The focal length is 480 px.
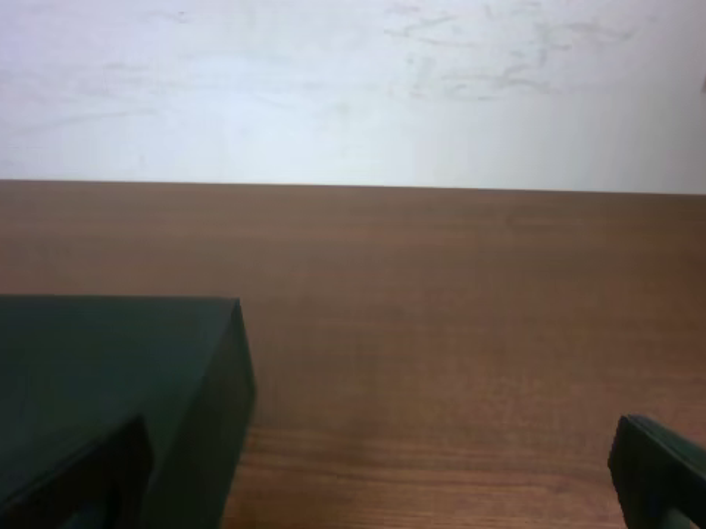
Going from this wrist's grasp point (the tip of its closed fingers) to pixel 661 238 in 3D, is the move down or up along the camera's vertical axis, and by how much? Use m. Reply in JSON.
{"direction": "up", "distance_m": 0.062}

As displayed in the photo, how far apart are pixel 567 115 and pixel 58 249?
1.954 feet

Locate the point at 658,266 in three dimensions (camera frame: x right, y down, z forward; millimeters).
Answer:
(298, 2, 447)

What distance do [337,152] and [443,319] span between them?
315 millimetres

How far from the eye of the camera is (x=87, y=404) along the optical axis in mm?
215

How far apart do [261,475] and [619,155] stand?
1.842ft

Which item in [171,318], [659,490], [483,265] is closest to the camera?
[659,490]

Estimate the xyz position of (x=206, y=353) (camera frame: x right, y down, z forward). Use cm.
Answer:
(-7.2, 4.4, 24.2)

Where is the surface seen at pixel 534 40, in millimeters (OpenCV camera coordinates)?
(208, -256, 530)

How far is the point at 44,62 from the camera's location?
0.60 meters

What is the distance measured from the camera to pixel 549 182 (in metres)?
0.61

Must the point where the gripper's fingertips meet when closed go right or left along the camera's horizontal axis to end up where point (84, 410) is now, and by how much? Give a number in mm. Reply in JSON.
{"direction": "left", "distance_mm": 121}

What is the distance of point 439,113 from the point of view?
583 mm

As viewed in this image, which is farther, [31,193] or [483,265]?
[31,193]

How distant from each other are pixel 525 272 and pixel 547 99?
24.7 centimetres

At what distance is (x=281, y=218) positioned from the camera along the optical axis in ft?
1.82

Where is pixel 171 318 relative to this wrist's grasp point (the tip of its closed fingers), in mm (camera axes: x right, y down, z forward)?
(-104, -5, 172)

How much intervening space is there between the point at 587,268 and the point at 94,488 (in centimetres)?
45.7

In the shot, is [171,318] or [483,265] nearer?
[171,318]

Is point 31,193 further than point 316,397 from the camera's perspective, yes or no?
Yes

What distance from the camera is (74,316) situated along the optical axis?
10.70 inches

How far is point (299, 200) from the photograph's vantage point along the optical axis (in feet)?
1.97

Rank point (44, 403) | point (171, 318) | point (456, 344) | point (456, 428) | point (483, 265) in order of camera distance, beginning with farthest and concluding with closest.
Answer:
point (483, 265) > point (456, 344) > point (456, 428) > point (171, 318) > point (44, 403)

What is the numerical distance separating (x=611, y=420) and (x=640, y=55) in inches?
17.41

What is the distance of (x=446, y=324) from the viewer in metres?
0.39

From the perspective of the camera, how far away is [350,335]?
0.38 meters

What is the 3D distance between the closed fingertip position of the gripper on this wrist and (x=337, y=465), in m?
0.20
